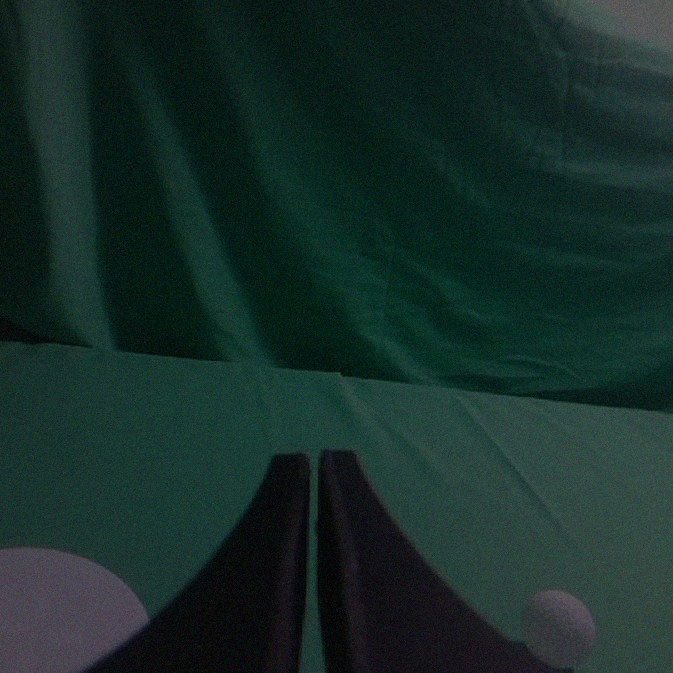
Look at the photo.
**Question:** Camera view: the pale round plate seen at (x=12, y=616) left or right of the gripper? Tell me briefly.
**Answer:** Easy: left.

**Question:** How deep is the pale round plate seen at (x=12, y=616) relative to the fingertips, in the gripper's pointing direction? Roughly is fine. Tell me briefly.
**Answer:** Approximately 0.17 m.

